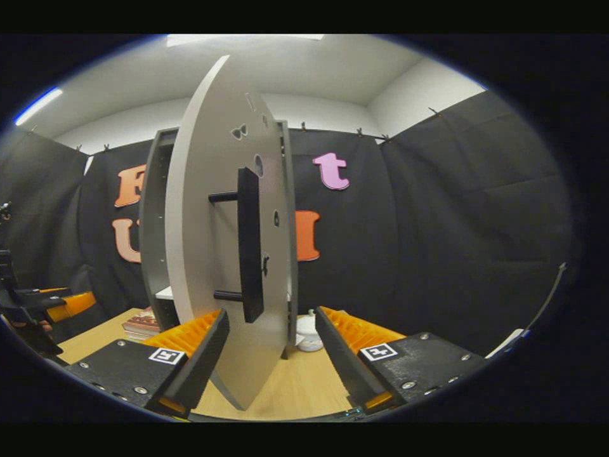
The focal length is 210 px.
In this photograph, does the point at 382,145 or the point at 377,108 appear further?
the point at 377,108

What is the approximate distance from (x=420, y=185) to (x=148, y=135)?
1.922 m

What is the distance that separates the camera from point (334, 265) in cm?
106.8

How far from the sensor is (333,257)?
1071mm

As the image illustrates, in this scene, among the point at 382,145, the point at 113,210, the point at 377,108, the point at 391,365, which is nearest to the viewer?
the point at 391,365

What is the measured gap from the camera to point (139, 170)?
0.887 meters

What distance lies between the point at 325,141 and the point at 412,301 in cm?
111.0

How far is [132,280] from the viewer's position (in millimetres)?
843

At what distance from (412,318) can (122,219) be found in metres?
1.714

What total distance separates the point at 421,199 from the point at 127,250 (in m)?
1.581

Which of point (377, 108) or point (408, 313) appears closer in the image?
point (408, 313)

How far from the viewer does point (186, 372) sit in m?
0.054

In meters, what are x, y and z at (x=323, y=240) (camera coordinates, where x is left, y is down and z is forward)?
(-0.102, 0.069, 1.078)

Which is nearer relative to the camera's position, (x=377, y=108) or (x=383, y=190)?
(x=383, y=190)

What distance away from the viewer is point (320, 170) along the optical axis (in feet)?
3.665

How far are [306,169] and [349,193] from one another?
0.270m

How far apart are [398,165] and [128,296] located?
1770mm

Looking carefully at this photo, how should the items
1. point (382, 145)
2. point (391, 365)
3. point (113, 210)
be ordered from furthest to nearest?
point (382, 145), point (113, 210), point (391, 365)

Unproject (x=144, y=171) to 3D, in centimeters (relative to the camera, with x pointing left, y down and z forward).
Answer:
(87.6, -40.9, 89.1)

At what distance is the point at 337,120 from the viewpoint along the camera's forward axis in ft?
5.429

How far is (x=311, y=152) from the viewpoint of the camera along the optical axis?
1.133 meters

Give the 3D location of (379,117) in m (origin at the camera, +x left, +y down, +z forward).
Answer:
(-0.802, -1.237, 1.701)

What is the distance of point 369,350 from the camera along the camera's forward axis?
0.241ft
